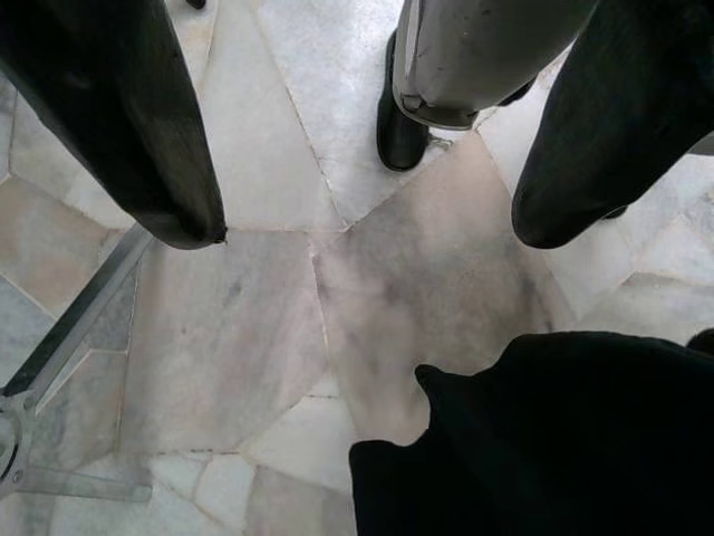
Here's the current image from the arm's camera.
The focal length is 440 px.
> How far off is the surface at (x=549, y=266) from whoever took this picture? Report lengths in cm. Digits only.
62.2
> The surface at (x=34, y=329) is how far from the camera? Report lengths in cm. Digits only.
60.2
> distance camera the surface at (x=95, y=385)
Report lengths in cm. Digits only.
61.1
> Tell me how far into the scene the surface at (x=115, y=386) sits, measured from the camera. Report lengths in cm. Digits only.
61.3
